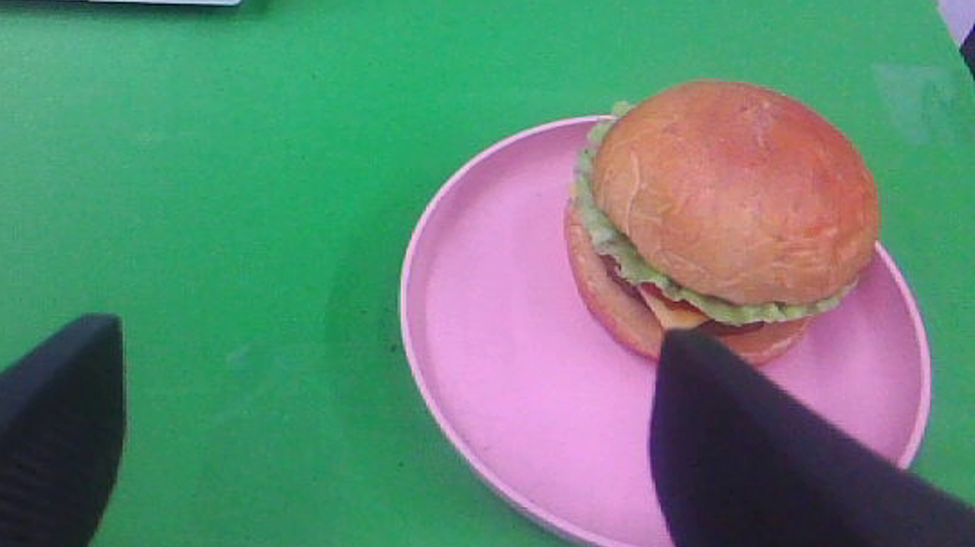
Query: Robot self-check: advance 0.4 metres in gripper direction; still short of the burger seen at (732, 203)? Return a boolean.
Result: false
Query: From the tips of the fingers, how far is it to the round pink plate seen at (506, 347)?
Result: roughly 0.281 metres
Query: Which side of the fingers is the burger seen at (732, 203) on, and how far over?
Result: My estimate is 0.123 metres right.
